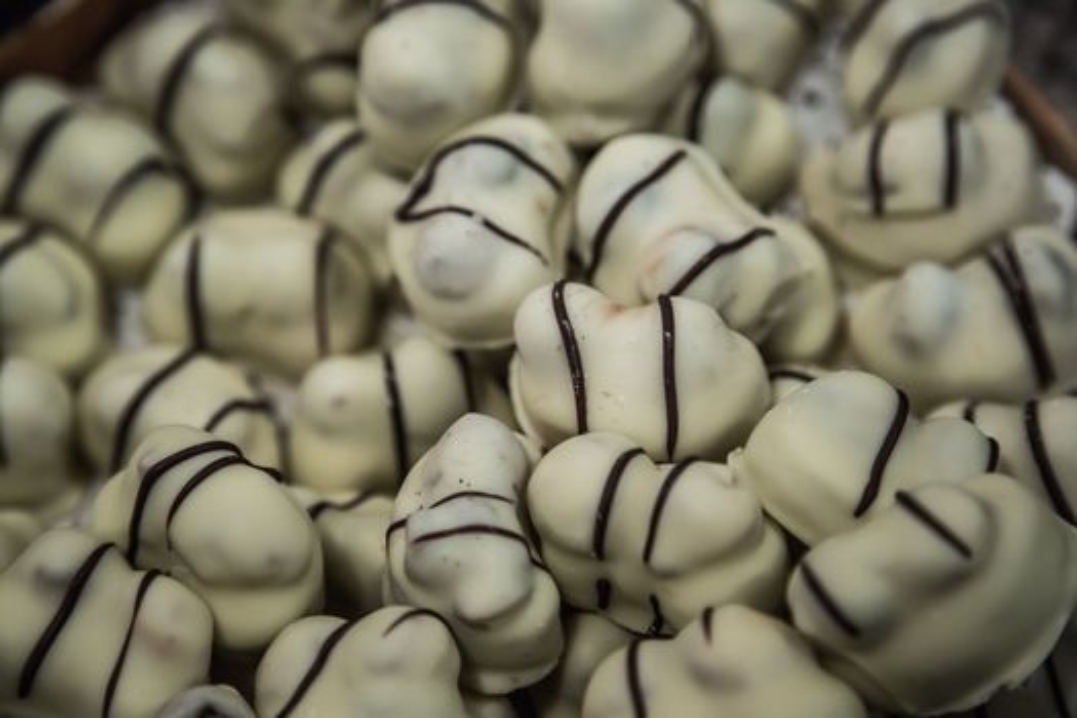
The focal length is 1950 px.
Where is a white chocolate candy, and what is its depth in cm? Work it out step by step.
Position in the image: (476, 554)
Opposite edges: (450, 427), (509, 690)
Size in the image = sqrt((509 - 450)^2 + (690 - 427)^2) = 270 px
True size ≈ 3.2 cm
Depth = focal length * true size / size in the image = 1950 * 3.2 / 270 = 23.1 cm
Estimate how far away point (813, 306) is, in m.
0.267
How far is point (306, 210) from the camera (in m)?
0.292
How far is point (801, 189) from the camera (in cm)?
28.5
